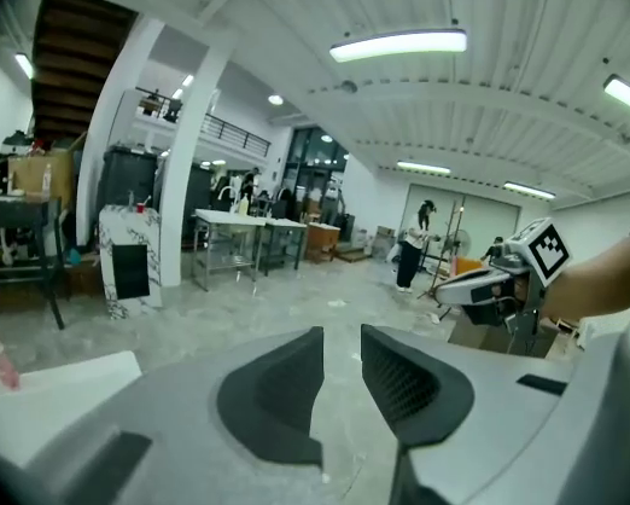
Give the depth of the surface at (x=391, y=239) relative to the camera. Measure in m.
approx. 5.022 m
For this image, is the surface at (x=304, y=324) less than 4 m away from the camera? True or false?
true
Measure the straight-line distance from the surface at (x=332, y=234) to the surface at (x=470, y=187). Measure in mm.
approx. 4022 mm
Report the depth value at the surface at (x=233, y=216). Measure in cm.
approx. 208.8 cm
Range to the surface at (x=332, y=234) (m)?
approx. 3.764 m
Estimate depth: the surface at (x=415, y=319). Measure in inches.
approx. 82.2 in
